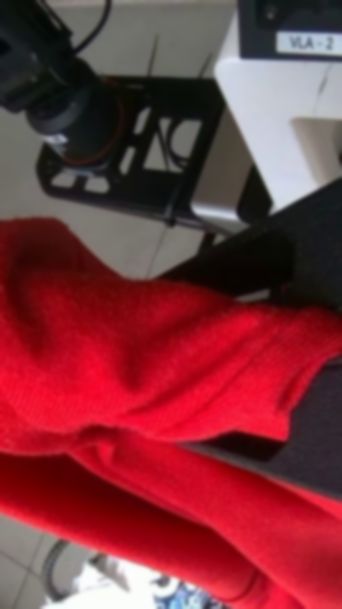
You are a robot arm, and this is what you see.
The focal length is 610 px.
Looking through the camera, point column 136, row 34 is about 146.6 centimetres away.
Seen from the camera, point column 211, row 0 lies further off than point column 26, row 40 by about 83.9 centimetres.
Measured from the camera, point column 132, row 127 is 70.9 centimetres away.
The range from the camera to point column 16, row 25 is 53.9 centimetres.
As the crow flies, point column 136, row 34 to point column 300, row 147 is 113.5 centimetres.
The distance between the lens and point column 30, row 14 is 55.2 centimetres.
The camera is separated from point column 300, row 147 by 45.1 centimetres.
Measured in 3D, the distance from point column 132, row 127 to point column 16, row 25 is 19.3 centimetres.
